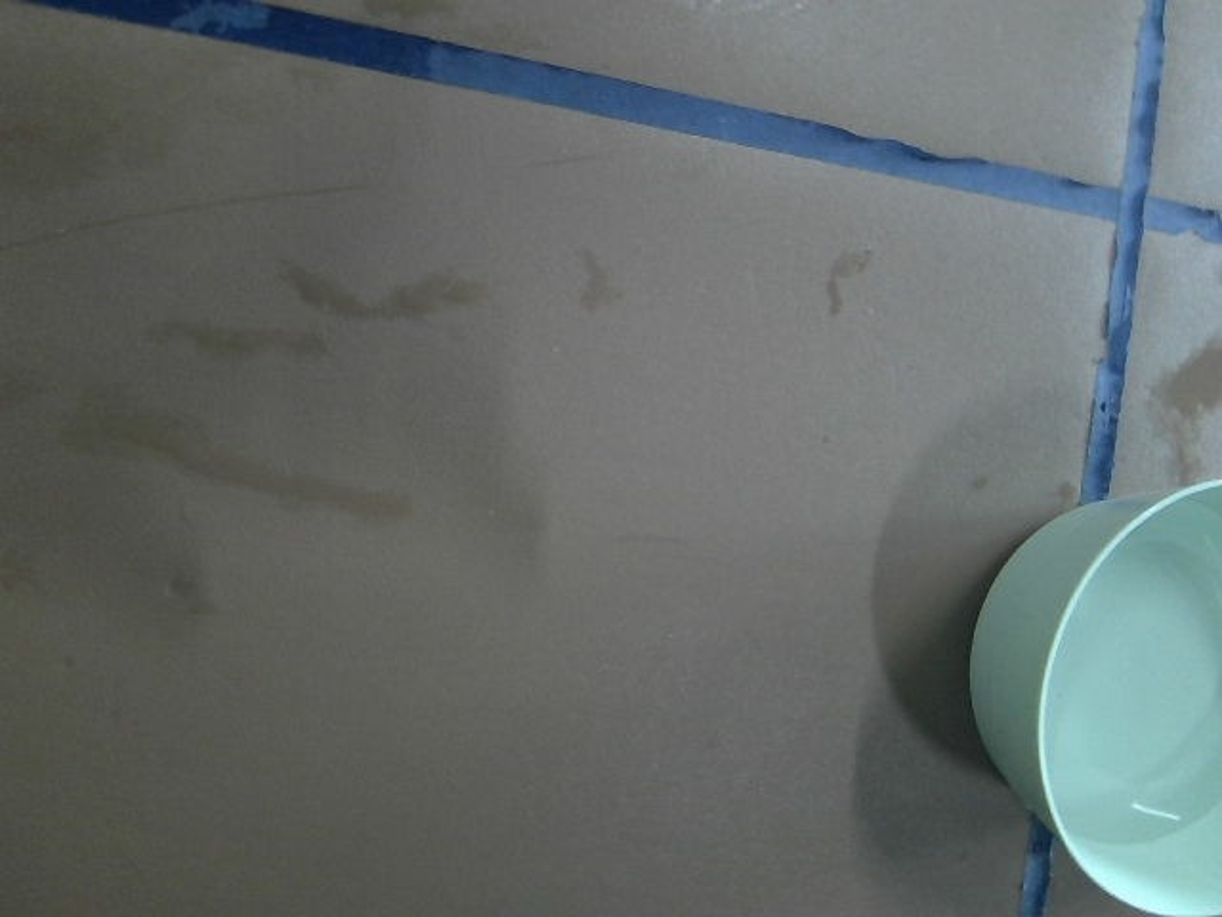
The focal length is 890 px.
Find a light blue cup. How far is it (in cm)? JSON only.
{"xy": [1096, 648], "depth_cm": 26.9}
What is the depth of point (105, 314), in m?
0.203
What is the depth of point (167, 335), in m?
0.206
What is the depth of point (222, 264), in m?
0.208
